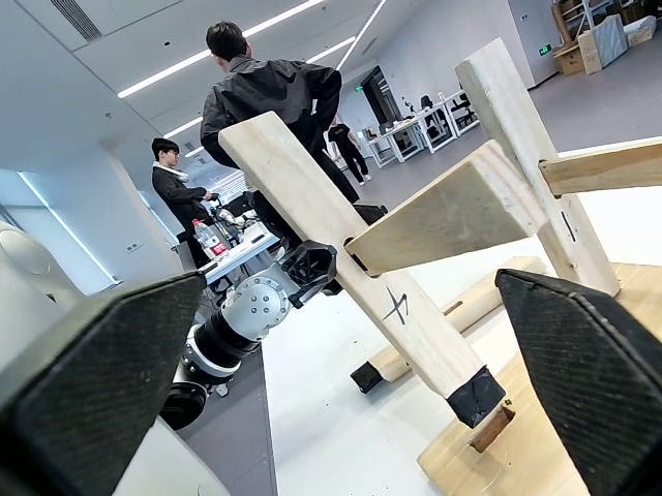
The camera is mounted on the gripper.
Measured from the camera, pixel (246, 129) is 19.9 centimeters away.
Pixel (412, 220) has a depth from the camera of 14.8 centimeters.
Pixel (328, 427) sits 33.0 centimeters from the camera.
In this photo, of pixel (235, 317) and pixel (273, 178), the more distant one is pixel (235, 317).
